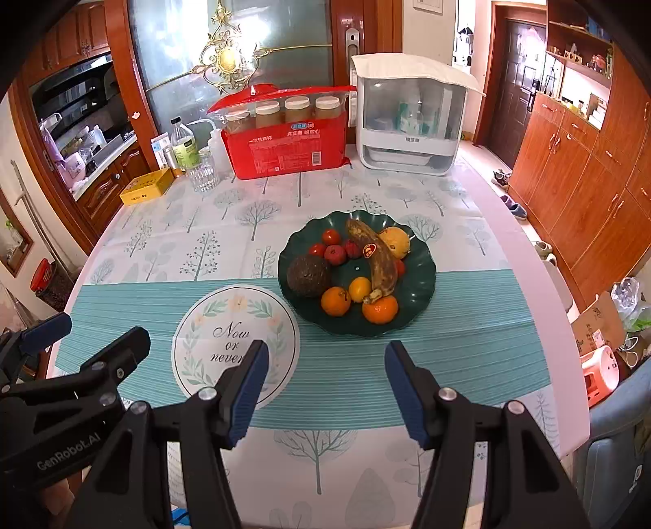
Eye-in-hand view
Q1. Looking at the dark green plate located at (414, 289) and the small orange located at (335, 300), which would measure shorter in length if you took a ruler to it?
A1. The small orange

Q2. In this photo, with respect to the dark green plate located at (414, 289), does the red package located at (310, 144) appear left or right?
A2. Left

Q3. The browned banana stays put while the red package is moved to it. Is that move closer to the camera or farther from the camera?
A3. Closer

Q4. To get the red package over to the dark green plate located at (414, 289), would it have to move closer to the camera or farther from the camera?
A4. Closer

